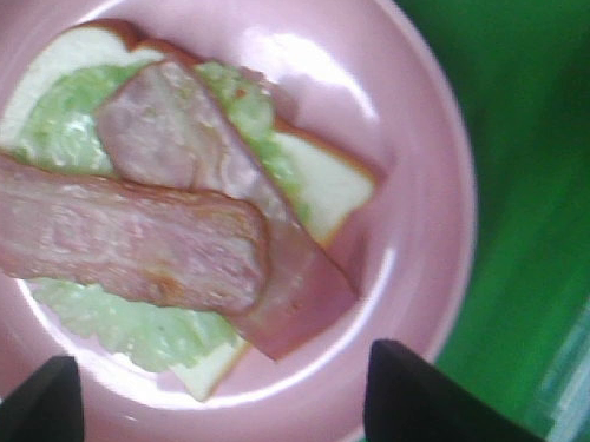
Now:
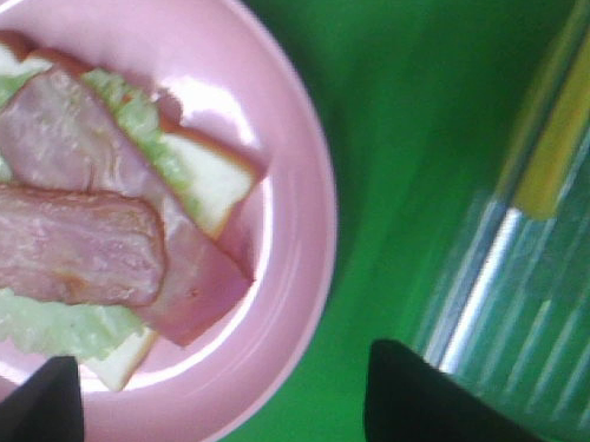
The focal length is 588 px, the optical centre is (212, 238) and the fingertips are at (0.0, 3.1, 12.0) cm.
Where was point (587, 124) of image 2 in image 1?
out of view
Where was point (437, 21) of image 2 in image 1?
out of view
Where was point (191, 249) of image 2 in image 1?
[297, 257]
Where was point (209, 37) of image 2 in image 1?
[337, 29]
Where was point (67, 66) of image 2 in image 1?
[179, 57]
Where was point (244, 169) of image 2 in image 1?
[364, 174]
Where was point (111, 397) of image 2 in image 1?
[195, 407]
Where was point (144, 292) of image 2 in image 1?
[241, 300]
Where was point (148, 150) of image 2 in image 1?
[259, 149]
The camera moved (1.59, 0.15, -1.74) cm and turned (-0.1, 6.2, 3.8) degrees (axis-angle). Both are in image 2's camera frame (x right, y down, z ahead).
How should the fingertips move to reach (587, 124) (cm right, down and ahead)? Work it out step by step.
In image 1: out of view, so can't triangulate
Estimated depth ~ 15.2 cm
Right of the camera = (x - centre x) * depth / focal length = (587 - 212) * 15.2 / 588 = 9.7 cm
Down from the camera = (y - centre y) * depth / focal length = (124 - 238) * 15.2 / 588 = -2.9 cm
From the fingertips = (right, down, depth) - fingertips = (9.7, -2.9, 15.2) - (0.0, 3.1, 12.0) = (9.7, -6.0, 3.2) cm
Between the fingers? no
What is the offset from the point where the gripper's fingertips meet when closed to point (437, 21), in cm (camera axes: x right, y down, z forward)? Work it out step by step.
In image 1: out of view, so can't triangulate
Estimated depth ~ 22.1 cm
Right of the camera ~ 8.3 cm
Down from the camera ~ -8.0 cm
From the fingertips = (right, down, depth) - fingertips = (8.3, -8.0, 22.1) - (0.0, 3.1, 12.0) = (8.3, -11.1, 10.1) cm
Between the fingers? no
